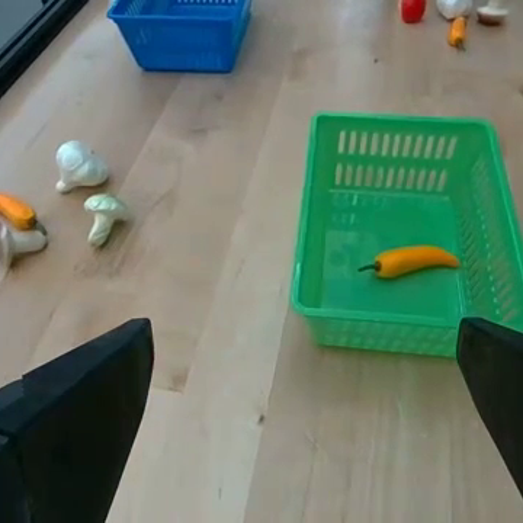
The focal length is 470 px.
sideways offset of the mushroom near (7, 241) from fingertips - Left by 17.7 centimeters.
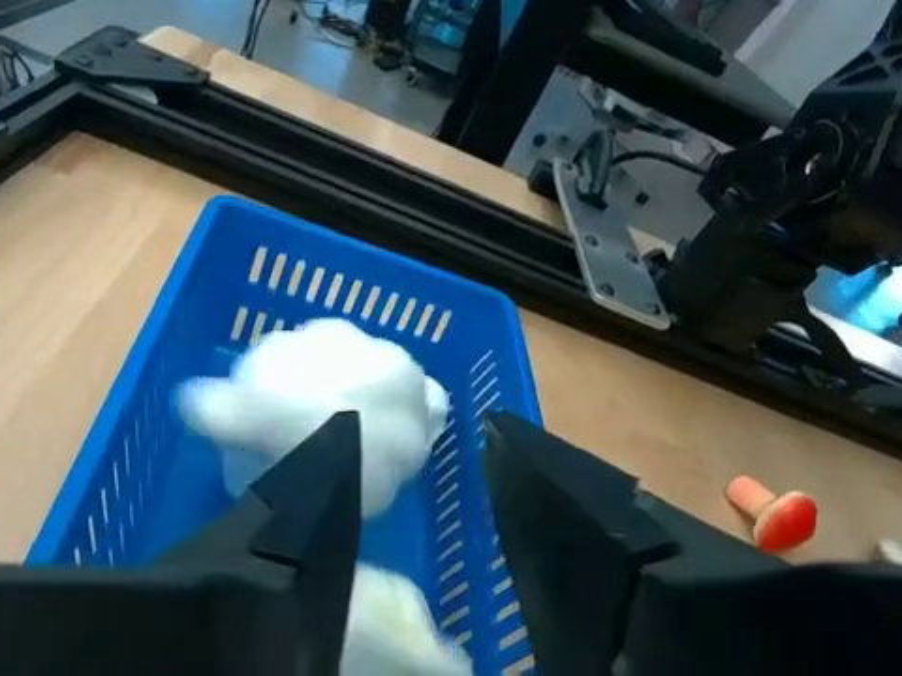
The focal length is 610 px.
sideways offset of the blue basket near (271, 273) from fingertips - Left by 4.5 centimeters.
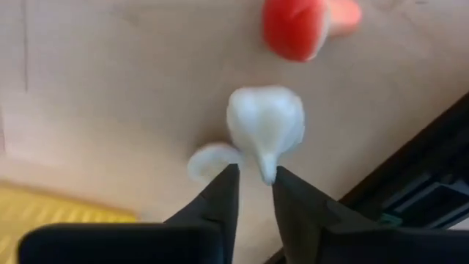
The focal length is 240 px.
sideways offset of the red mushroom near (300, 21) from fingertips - Right by 1.0 centimeters.
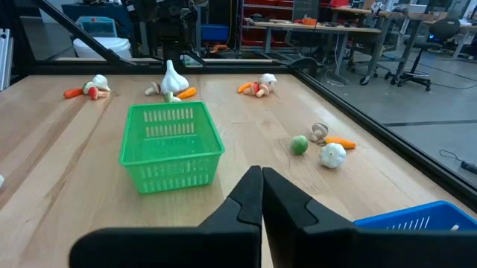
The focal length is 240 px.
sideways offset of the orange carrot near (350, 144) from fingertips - Right by 17.1 centimeters.
